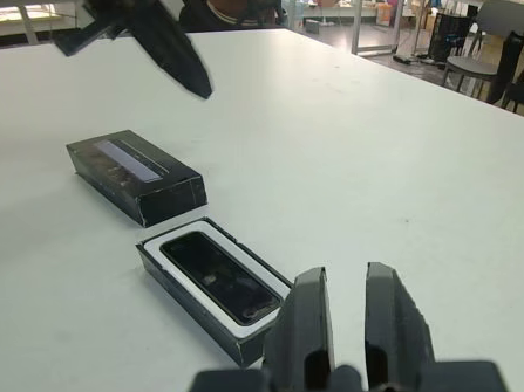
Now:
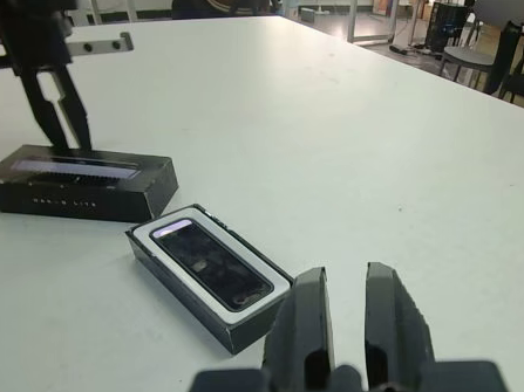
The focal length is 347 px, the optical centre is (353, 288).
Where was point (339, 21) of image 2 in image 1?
[343, 32]
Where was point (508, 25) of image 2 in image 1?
[511, 35]
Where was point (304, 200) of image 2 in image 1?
[311, 212]
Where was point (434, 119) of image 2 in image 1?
[439, 130]
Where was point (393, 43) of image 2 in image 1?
[396, 54]
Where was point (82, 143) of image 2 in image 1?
moved
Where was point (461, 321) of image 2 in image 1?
[470, 334]
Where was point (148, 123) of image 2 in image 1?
[157, 135]
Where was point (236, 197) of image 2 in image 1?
[244, 209]
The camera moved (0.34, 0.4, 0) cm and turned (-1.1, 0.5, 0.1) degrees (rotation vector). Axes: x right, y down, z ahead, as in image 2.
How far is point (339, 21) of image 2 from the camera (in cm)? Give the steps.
Same point in image 1: (343, 32)
Lens distortion: small
Corrected for the turn = (343, 32) rotated by (1.1, -0.5, -0.1) degrees = (339, 22)
Disparity in y = 22 − 21 = 1 px, too small to triangulate
Depth ≈ 344.7 cm
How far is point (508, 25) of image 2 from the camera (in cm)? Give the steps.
Same point in image 1: (511, 35)
Lens distortion: small
Corrected for the turn = (511, 35) rotated by (1.1, -0.5, -0.1) degrees = (509, 25)
Disparity in x = 509 − 508 = 1 px, too small to triangulate
Depth ≈ 182.5 cm
